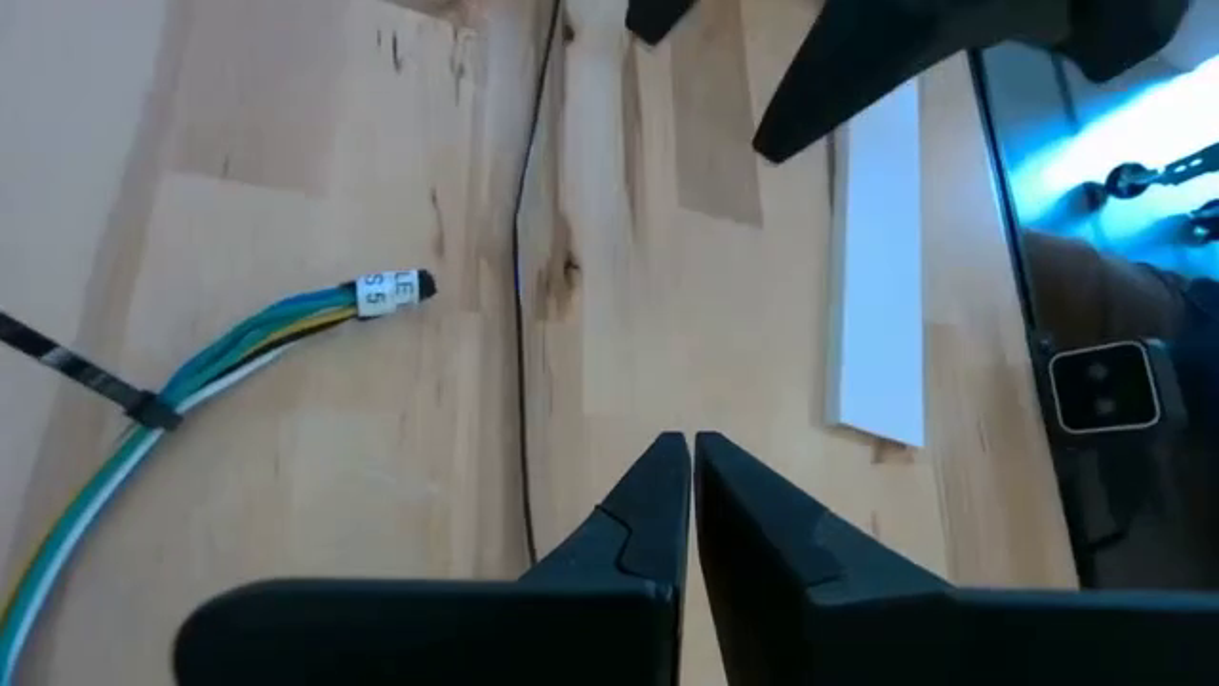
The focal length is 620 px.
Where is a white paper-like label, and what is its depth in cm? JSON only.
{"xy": [387, 288], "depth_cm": 18.3}
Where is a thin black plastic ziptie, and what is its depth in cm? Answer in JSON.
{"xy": [141, 403], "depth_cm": 15.1}
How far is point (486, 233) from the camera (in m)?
0.217
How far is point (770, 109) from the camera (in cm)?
18.7
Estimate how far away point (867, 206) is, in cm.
30.6
